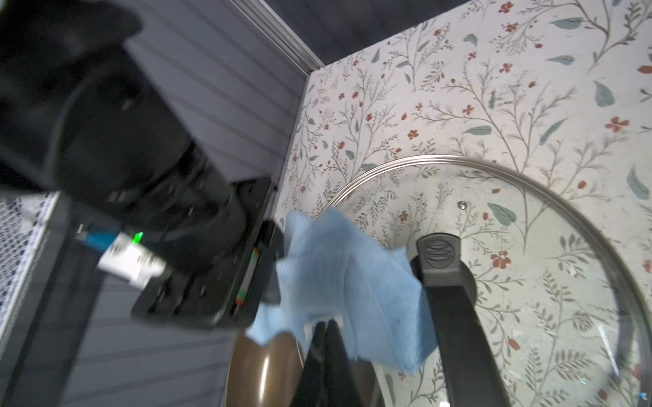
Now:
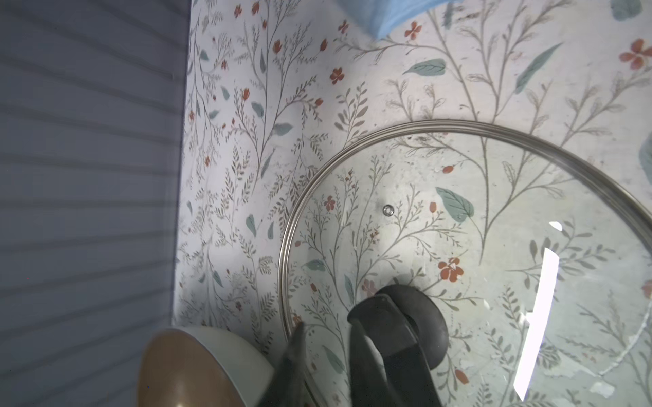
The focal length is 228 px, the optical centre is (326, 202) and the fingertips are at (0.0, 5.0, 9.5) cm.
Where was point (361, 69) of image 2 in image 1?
[431, 130]
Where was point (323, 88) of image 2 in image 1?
[402, 142]
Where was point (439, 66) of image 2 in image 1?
[487, 129]
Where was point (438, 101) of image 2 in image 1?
[487, 149]
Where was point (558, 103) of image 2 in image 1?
[569, 151]
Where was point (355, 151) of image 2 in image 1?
[425, 180]
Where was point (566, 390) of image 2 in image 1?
[601, 348]
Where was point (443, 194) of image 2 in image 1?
[493, 207]
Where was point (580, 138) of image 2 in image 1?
[586, 171]
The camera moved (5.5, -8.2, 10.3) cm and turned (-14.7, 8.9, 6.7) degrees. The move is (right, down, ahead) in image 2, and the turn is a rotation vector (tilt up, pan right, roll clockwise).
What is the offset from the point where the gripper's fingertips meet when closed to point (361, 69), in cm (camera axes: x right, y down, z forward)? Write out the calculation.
In image 1: (431, 130)
Lens distortion: small
Without the rotation = (431, 130) rotated by (14.7, -8.9, -6.7) degrees = (388, 54)
Parallax in x = 388 − 361 = 27 px
Pixels from centre = 388 − 326 = 62 px
Depth = (focal length × move right − pixels from centre × move ahead) ÷ parallax = (228 × 5.5 − 62 × 10.3) ÷ 27 = (1254 − 638.6) ÷ 27 = 615.4 ÷ 27 = 22.8 cm
Right of the camera ≈ 3.5 cm
Down from the camera ≈ -12.5 cm
Offset = (right, down, depth) − fingertips = (3.5, -12.5, 22.8) − (0.0, 5.0, 9.5) = (3.5, -17.5, 13.3) cm
Between the fingers? no
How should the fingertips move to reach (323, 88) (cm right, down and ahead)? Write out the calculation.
In image 1: (402, 142)
Lens distortion: small
Without the rotation = (402, 142) rotated by (14.7, -8.9, -6.7) degrees = (359, 70)
Parallax in x = 359 − 323 = 36 px
Pixels from centre = 359 − 326 = 33 px
Depth = (focal length × move right − pixels from centre × move ahead) ÷ parallax = (228 × 5.5 − 33 × 10.3) ÷ 36 = (1254 − 339.9) ÷ 36 = 914.1 ÷ 36 = 25.4 cm
Right of the camera ≈ -0.3 cm
Down from the camera ≈ -11.9 cm
Offset = (right, down, depth) − fingertips = (-0.3, -11.9, 25.4) − (0.0, 5.0, 9.5) = (-0.3, -16.9, 15.9) cm
Between the fingers? no
